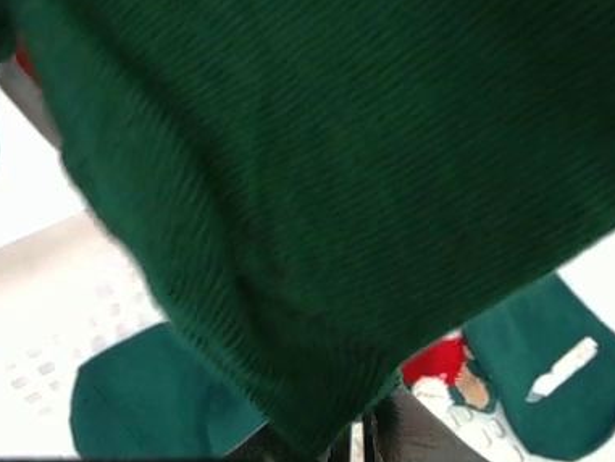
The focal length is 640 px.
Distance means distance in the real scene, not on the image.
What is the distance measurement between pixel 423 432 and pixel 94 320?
0.643 feet

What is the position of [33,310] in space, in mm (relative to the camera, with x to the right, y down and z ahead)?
(-99, 29, 236)

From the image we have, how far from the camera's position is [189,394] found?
275mm

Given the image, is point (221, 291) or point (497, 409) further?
point (497, 409)

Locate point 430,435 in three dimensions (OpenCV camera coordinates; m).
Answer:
(0.018, 0.030, 0.089)

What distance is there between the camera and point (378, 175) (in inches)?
2.96

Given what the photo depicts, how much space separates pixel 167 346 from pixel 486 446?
165mm

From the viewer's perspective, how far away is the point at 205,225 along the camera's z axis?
82 mm

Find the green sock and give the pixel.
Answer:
(368, 125)

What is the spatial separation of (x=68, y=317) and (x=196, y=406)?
6.7 cm

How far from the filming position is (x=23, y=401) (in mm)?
265

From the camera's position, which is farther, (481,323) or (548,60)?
(481,323)

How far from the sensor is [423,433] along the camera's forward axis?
89 millimetres

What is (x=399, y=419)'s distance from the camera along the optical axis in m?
0.094

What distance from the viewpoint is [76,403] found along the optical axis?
26.4 centimetres

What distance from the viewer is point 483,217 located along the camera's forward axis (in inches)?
2.94

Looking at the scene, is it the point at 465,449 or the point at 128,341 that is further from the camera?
the point at 128,341

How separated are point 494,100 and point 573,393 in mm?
294
